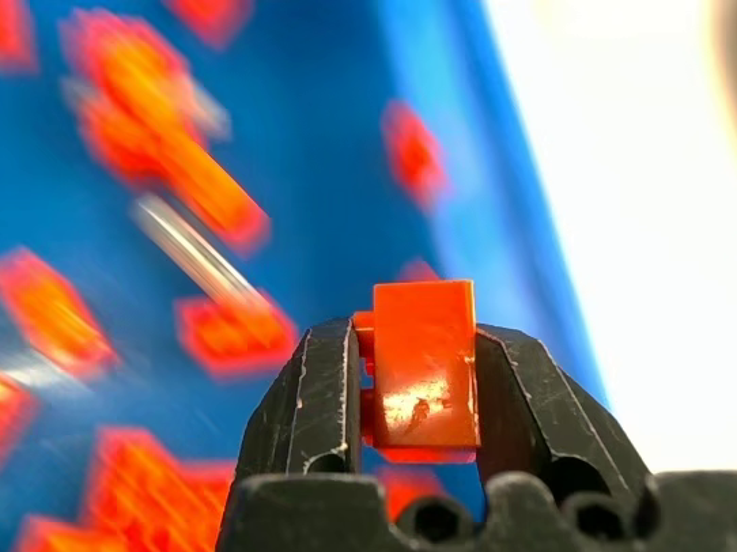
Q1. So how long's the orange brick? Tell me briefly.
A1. Probably 3.3 centimeters.

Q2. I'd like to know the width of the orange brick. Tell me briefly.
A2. Around 1.9 centimeters, I'd say.

